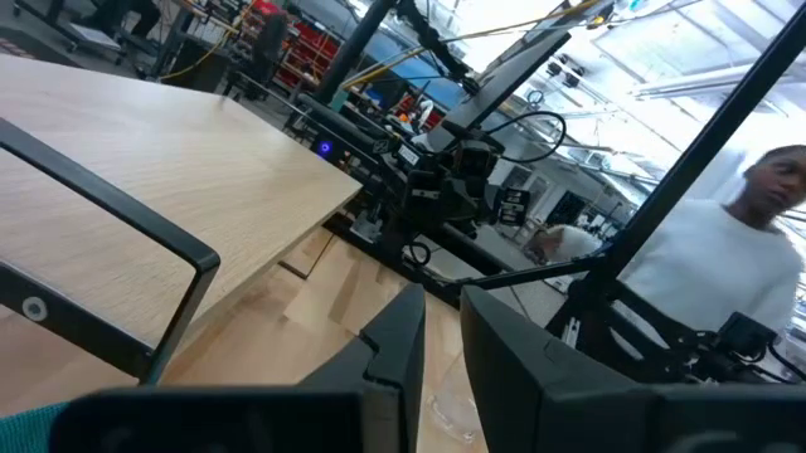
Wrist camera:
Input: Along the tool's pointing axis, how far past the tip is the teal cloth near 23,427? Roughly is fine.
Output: 0.04 m.
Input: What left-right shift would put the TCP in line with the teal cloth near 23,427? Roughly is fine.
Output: 0.17 m left.
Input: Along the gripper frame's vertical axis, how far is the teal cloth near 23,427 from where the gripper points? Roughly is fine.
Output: 0.08 m down.
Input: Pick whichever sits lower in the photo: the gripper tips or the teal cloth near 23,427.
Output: The teal cloth near 23,427.
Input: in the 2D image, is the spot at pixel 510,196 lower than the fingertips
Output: No.
